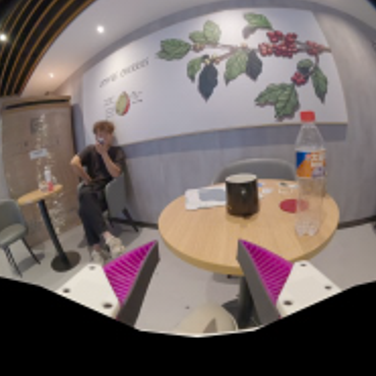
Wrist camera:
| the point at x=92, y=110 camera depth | 1908 mm. |
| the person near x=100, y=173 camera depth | 1761 mm. |
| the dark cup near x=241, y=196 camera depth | 437 mm. |
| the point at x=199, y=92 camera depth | 1371 mm. |
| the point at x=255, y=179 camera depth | 443 mm. |
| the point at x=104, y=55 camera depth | 1592 mm. |
